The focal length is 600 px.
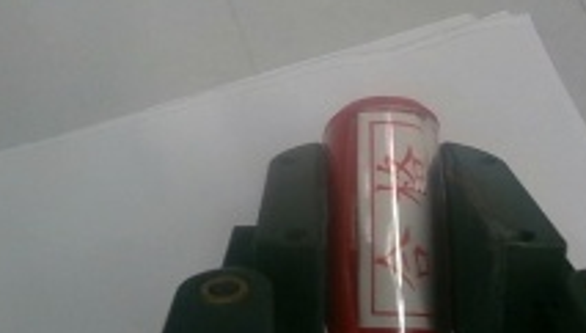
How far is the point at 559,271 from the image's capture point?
7.2 centimetres

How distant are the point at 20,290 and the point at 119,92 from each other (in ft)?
0.171

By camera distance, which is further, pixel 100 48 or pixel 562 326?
pixel 100 48

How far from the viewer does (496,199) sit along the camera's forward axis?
0.269ft

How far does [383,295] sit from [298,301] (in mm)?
17

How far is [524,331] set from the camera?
0.241ft

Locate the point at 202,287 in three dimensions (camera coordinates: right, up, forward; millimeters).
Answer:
(-11, -14, 71)

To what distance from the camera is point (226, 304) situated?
0.223 ft

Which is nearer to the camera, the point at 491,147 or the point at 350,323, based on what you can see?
the point at 350,323

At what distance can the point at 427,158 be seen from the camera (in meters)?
0.097

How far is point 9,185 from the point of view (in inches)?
5.73

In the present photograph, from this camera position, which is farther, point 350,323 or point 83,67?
point 83,67

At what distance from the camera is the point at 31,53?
6.20 inches

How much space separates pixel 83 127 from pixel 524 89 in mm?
111

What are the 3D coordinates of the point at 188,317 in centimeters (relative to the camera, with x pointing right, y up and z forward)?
(-1.1, -1.6, 6.6)

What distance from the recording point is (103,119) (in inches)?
5.94

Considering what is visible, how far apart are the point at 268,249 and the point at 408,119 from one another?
0.037 metres
